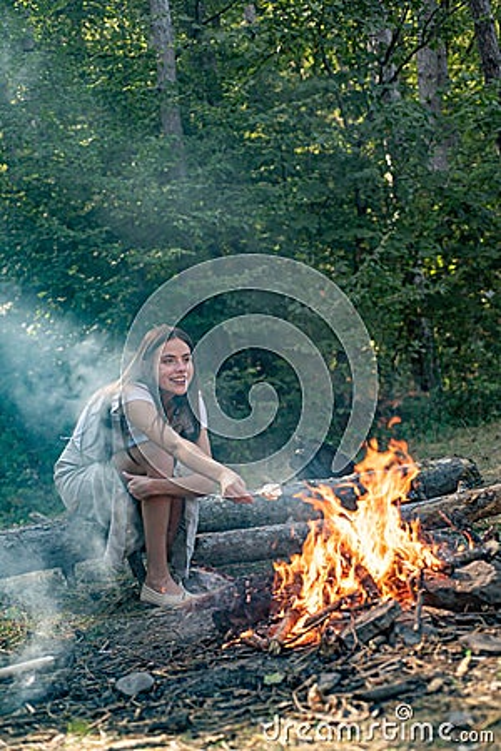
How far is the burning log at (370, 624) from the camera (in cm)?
424.6
